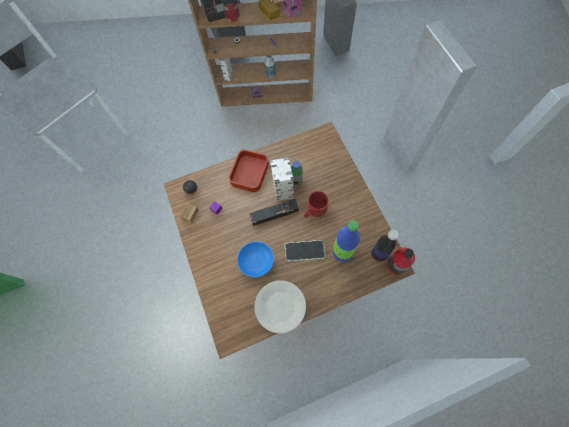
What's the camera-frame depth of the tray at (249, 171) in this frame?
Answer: 153 centimeters
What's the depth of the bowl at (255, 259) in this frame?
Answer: 139 centimeters
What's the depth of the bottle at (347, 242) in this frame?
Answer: 118 centimeters
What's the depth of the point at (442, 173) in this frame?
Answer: 237 centimeters
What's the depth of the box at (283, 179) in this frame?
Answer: 132 centimeters
